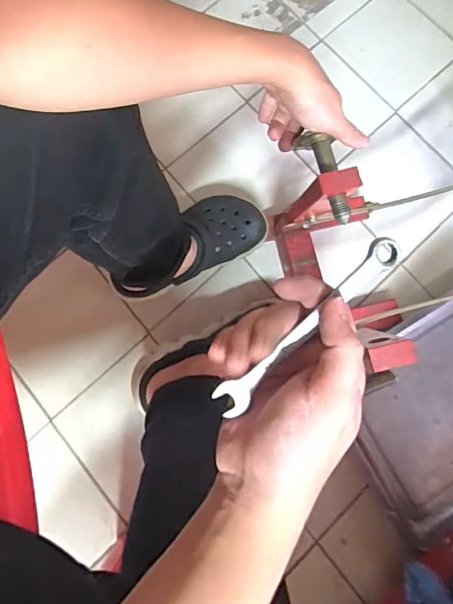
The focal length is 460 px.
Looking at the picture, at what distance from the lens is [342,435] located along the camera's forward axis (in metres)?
0.247

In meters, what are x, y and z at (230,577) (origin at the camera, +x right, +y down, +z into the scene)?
(0.002, 0.120, 0.255)

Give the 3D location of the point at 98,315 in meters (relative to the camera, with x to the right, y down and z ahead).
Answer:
(-0.216, 0.010, 0.805)

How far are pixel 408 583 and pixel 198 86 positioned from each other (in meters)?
0.644

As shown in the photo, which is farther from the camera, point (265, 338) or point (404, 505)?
point (404, 505)

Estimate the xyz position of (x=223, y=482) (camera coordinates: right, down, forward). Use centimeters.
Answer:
(-0.2, 8.9, 28.0)

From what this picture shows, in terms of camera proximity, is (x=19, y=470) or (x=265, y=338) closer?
(x=265, y=338)

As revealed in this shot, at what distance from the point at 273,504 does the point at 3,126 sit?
254mm

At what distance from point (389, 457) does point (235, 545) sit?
0.608 m

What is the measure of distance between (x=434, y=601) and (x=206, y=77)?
65.0 cm

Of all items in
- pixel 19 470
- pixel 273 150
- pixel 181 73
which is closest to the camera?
pixel 181 73

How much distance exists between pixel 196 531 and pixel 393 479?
0.603 metres

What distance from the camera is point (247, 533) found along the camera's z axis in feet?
0.848

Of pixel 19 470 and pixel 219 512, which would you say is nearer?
pixel 219 512

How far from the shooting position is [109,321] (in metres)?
0.804

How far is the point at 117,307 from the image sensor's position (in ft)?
2.636

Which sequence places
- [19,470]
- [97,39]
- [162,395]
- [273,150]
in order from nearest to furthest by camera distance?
[97,39]
[19,470]
[162,395]
[273,150]

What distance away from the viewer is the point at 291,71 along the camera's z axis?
317 mm

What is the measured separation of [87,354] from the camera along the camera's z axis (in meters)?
0.802

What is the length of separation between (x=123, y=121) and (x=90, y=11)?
100mm

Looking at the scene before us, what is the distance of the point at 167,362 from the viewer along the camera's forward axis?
695 mm

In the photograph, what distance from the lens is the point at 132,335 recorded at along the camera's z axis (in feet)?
2.625

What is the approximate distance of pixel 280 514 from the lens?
0.256 m
